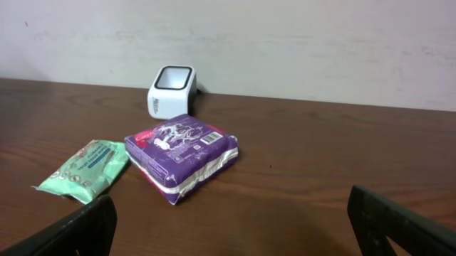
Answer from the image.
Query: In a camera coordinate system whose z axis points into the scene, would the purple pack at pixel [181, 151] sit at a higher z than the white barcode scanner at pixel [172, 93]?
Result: no
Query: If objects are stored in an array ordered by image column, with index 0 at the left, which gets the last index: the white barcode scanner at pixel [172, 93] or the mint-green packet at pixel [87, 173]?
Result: the white barcode scanner
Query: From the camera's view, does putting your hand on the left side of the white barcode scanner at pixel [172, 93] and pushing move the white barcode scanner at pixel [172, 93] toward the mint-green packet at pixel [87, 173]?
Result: no
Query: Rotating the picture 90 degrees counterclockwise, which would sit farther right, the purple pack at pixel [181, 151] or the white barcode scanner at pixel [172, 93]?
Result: the purple pack
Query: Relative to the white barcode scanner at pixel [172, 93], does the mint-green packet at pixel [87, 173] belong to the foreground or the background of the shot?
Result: the foreground
